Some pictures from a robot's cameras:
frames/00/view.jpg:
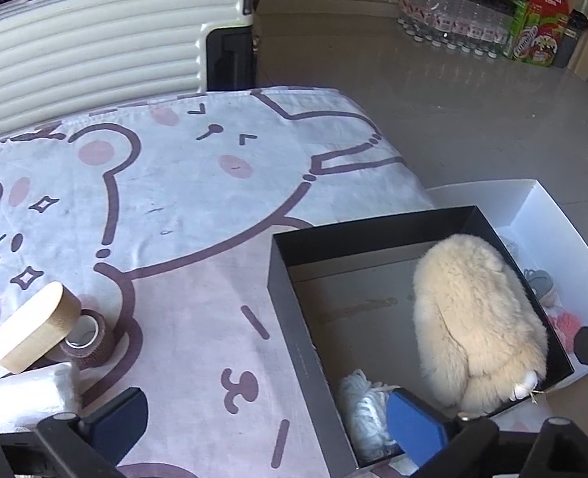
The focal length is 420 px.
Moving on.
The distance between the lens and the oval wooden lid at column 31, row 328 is 259 mm.
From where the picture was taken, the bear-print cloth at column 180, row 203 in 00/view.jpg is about 409 mm away.
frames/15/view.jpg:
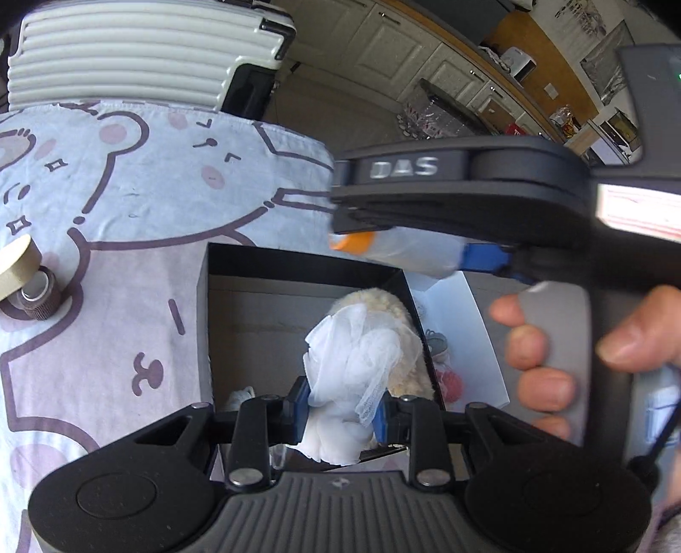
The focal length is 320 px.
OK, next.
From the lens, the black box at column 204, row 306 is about 208 mm away.
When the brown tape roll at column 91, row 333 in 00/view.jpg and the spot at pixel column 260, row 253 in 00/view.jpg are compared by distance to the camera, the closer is the brown tape roll at column 91, row 333 in 00/view.jpg.
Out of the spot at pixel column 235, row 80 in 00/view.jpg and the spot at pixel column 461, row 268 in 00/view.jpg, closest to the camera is the spot at pixel column 461, row 268 in 00/view.jpg.
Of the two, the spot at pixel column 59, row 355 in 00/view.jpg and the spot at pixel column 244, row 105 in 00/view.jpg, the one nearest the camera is the spot at pixel column 59, row 355 in 00/view.jpg.
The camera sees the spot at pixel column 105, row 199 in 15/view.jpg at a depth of 261 mm.
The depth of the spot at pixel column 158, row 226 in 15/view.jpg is 281 mm.
